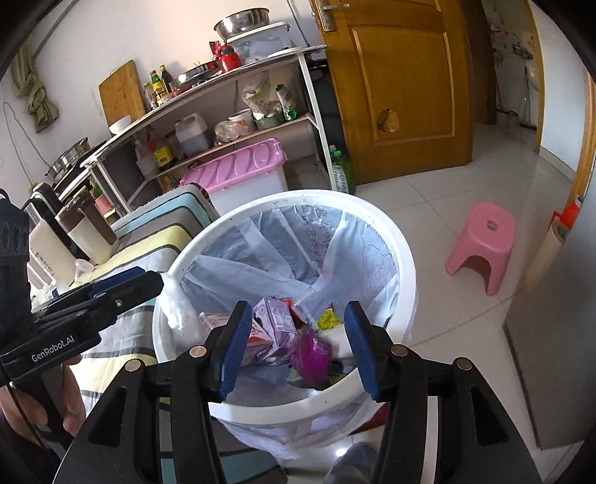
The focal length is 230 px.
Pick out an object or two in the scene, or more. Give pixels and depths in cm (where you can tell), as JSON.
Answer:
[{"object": "brown-lidded jug", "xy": [84, 231]}, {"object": "white trash bin", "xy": [402, 246], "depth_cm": 16.8}, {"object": "purple snack wrapper", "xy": [311, 352], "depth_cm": 22.1}]

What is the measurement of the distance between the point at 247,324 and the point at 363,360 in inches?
2.32

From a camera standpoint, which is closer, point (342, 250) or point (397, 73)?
point (342, 250)

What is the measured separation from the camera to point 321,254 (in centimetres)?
31.1

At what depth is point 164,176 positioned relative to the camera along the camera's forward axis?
1.159 meters

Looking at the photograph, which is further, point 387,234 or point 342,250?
point 342,250

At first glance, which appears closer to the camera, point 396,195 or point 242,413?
point 242,413

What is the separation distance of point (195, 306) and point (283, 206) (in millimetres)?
159

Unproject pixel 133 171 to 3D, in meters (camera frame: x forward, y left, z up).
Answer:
(1.012, 0.932, 0.453)

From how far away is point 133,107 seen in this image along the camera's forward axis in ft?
2.834

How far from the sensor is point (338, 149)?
3.439 ft

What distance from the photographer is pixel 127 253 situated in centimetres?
30.9

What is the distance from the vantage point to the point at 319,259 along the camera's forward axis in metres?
0.319

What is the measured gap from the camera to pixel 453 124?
88.8 cm

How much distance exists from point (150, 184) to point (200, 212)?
108.5cm

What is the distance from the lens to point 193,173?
1.052 meters

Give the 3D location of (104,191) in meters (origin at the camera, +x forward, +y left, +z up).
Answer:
(0.794, 0.928, 0.284)

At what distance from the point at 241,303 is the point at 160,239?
259 millimetres
